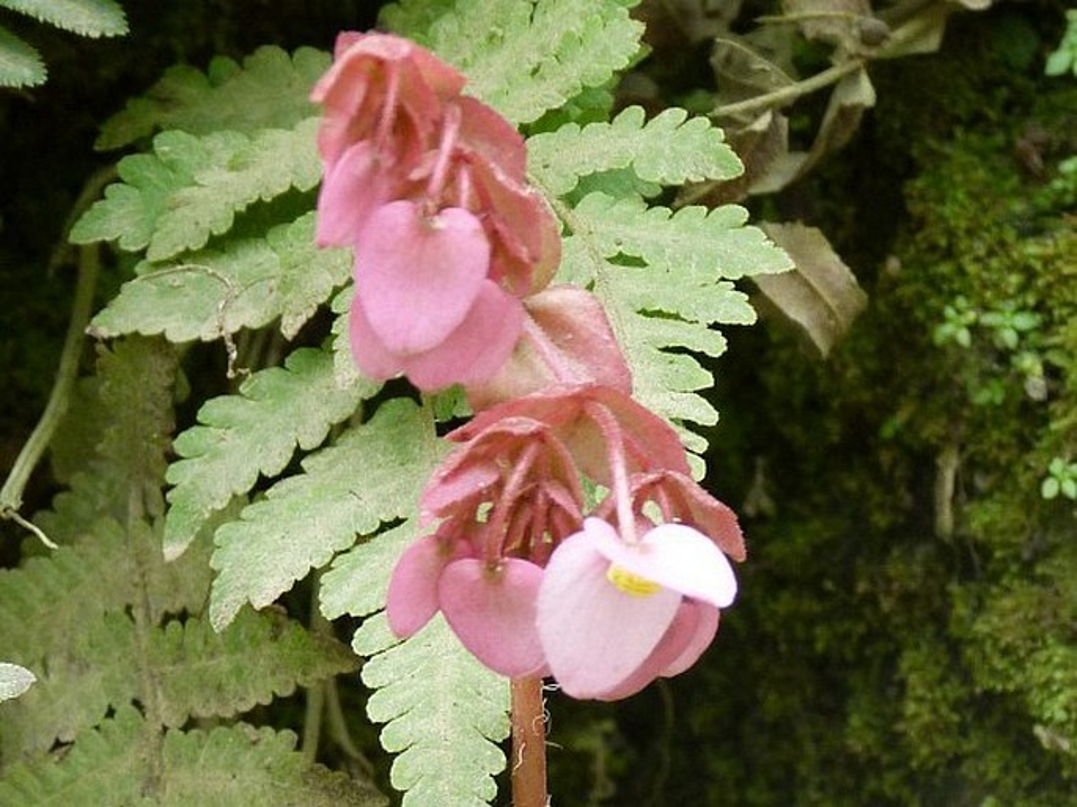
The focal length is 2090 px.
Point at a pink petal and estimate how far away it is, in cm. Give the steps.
Pixel: (596, 619)
Opposite edges: (574, 535), (612, 688)
Size in the image = √((612 - 574)² + (688 - 535)²) = 158 px
Actual size ≈ 1.4 cm
Depth = focal length · actual size / size in the image = 2090 · 1.4 / 158 = 18.5 cm
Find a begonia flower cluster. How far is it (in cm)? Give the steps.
Pixel: (540, 392)
Opposite edges: (356, 33), (639, 689)
Size in the image = √((639 - 356)² + (689 - 33)²) = 714 px
Actual size ≈ 6.8 cm
Depth = focal length · actual size / size in the image = 2090 · 6.8 / 714 = 19.9 cm
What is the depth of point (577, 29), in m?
0.303
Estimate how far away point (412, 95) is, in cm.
20.0
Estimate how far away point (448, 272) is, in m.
0.196
